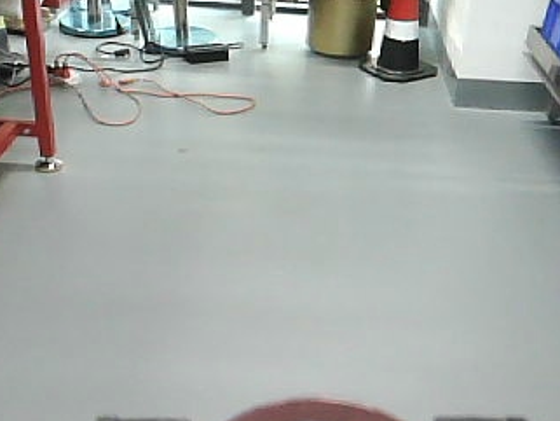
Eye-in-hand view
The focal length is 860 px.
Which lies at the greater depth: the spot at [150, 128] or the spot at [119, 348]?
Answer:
spot at [150, 128]
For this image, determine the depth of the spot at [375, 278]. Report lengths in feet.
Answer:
7.0
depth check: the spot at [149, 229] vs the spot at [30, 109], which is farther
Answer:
spot at [30, 109]
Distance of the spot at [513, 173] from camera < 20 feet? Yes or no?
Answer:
Yes
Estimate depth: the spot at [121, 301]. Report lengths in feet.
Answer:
6.7
